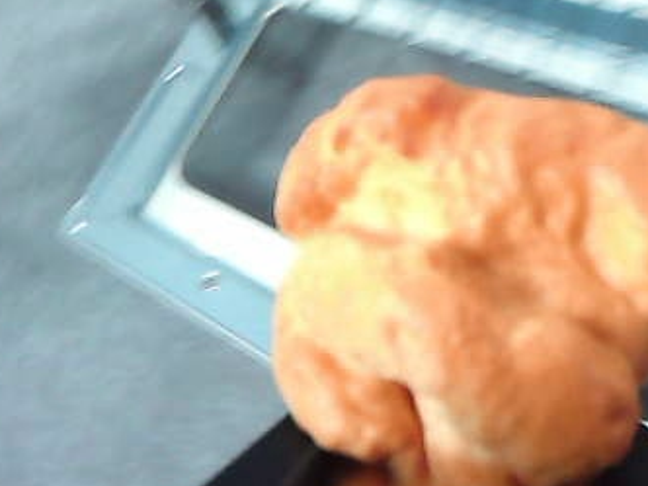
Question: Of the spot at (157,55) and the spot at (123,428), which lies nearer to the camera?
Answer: The spot at (123,428), I think.

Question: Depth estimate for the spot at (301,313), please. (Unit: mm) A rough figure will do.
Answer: Around 94 millimetres.

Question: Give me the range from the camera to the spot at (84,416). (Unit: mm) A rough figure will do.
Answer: Close to 398 millimetres.

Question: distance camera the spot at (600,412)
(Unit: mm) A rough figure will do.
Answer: Around 84 millimetres.

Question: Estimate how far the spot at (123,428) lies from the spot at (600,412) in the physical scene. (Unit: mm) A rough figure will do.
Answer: Close to 326 millimetres.

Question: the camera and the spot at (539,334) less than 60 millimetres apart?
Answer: No.

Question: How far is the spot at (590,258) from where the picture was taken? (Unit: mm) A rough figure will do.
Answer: 90 millimetres.

